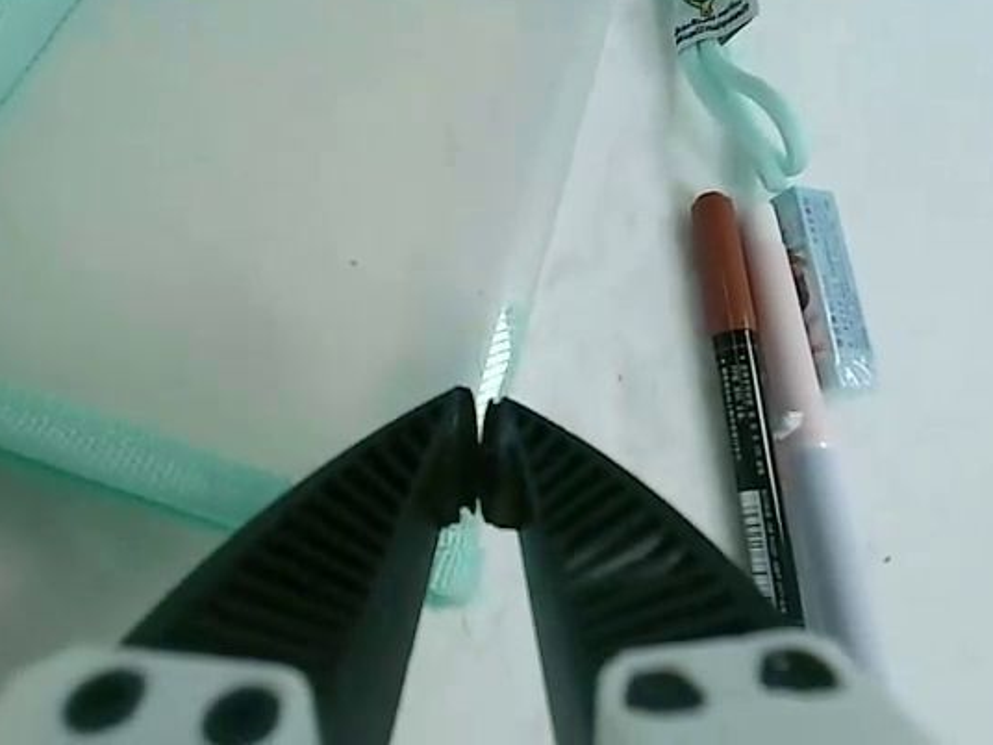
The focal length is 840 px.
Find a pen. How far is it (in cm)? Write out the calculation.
Position in the image: (825, 536)
Edge pixels: (777, 448), (829, 438)
Span in the image = √((829 − 777)² + (448 − 438)²) = 53 px
Real span ≈ 1.5 cm
Distance = focal length × real span / span in the image = 840 × 1.5 / 53 = 23.8 cm
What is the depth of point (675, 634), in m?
0.08
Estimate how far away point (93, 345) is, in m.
0.17
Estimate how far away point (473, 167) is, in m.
0.22
